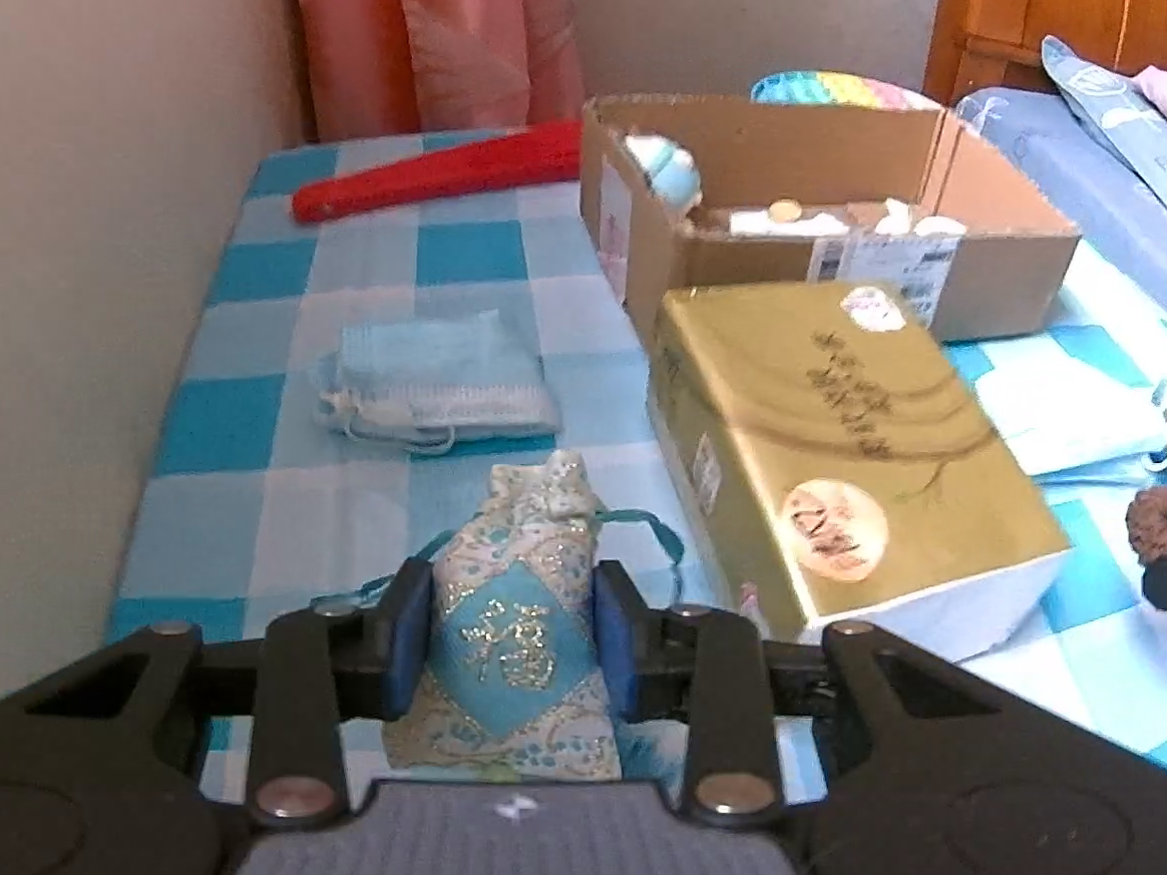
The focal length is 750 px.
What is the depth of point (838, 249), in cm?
27.1
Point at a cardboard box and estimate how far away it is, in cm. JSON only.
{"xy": [843, 475], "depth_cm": 19.0}
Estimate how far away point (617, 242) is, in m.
0.339
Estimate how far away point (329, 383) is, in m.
0.292
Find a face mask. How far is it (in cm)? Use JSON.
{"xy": [425, 384], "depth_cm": 27.1}
